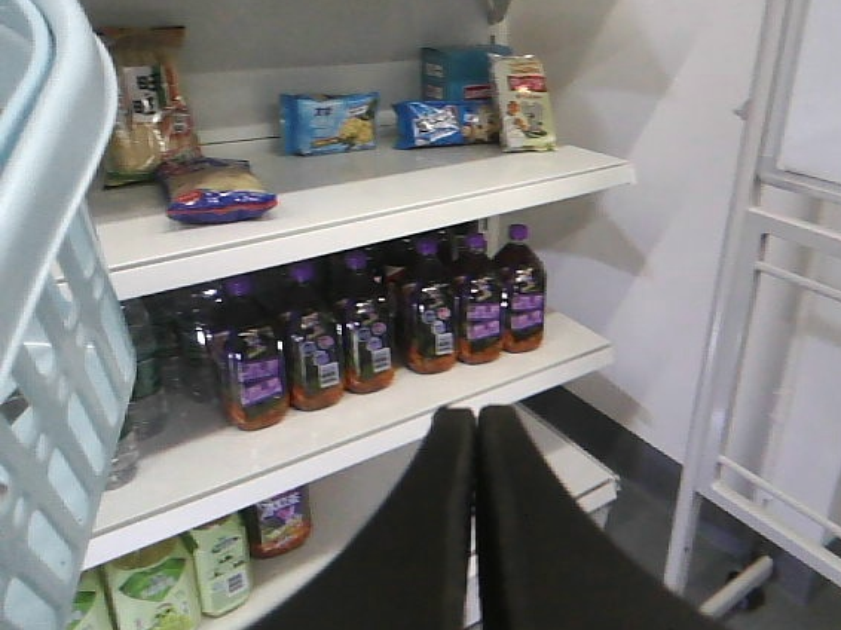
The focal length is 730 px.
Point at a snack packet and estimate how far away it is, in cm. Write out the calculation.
Location: (153, 132)
Endpoints: (147, 29), (152, 176)
Span in the image = √((152 − 147)² + (176 − 29)²) = 147 px
Physical span ≈ 18.8 cm
Distance = focal length × physical span / span in the image = 730 × 18.8 / 147 = 93.4 cm
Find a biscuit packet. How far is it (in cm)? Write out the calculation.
Location: (520, 83)
Endpoints: (516, 55), (529, 149)
Span in the image = √((529 − 516)² + (149 − 55)²) = 95 px
Physical span ≈ 14.0 cm
Distance = focal length × physical span / span in the image = 730 × 14.0 / 95 = 107.6 cm
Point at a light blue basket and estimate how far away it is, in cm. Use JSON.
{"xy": [67, 366], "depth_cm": 21.9}
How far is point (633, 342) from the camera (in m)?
1.33
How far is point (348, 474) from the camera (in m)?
1.17
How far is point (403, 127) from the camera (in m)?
1.09
